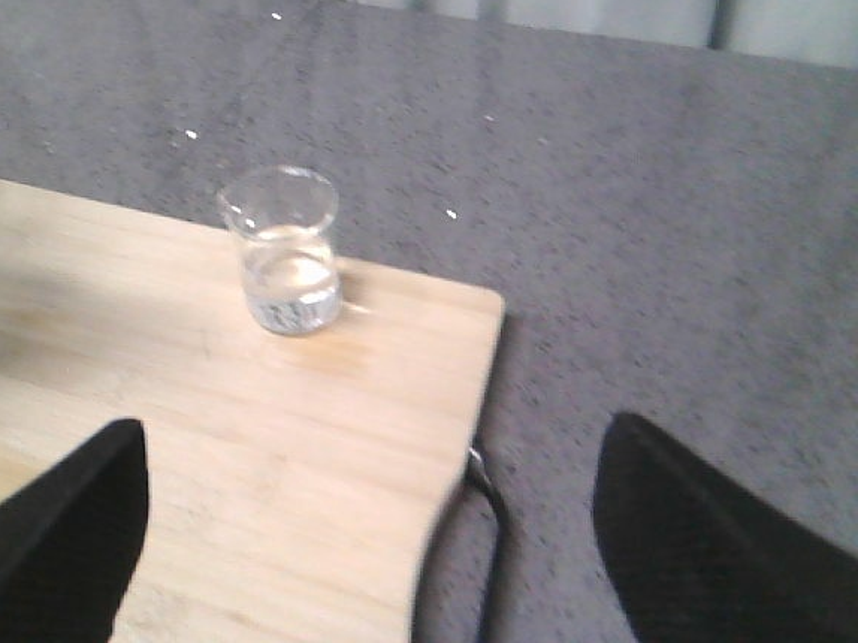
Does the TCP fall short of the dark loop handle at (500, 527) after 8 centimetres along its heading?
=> Yes.
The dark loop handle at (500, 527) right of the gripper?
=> Yes.
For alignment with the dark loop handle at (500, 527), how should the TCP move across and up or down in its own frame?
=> Right 4.4 centimetres, down 11.5 centimetres.
